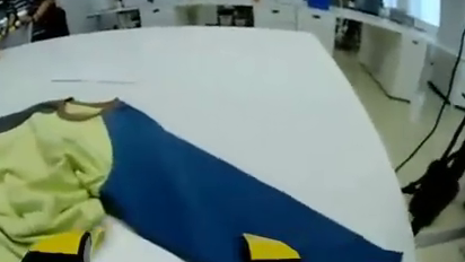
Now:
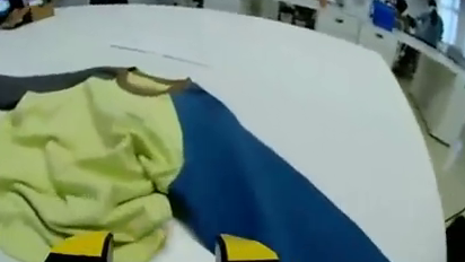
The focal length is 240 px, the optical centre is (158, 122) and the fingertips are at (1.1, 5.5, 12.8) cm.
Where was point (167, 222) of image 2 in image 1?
[105, 220]
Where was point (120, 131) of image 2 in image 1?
[58, 154]
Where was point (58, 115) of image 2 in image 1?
[10, 151]
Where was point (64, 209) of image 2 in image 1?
[23, 223]
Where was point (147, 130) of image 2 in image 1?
[79, 148]
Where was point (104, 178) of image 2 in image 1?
[48, 194]
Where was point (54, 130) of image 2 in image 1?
[8, 164]
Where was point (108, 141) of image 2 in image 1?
[50, 164]
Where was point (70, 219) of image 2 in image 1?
[28, 230]
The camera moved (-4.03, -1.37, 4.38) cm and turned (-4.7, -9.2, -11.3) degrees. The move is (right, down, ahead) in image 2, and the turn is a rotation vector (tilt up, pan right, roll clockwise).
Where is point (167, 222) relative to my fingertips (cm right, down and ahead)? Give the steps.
Same point in image 1: (105, 220)
Lens distortion: too large to triangulate
Estimated depth: about 18.1 cm
Right of the camera: about 0.8 cm
Down from the camera: about 8.1 cm
From the fingertips = (right, down, depth) - fingertips = (0.8, 8.1, 18.1) - (1.1, 5.5, 12.8) = (-0.3, 2.6, 5.3) cm
Between the fingers? no
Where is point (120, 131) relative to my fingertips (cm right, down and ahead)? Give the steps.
Same point in image 1: (58, 154)
Lens distortion: too large to triangulate
Estimated depth: about 25.3 cm
Right of the camera = (x - centre x) * depth / focal length = (120 - 158) * 25.3 / 240 = -4.0 cm
Down from the camera = (y - centre y) * depth / focal length = (131 - 122) * 25.3 / 240 = 0.9 cm
From the fingertips = (right, down, depth) - fingertips = (-4.0, 0.9, 25.3) - (1.1, 5.5, 12.8) = (-5.1, -4.6, 12.5) cm
Between the fingers? no
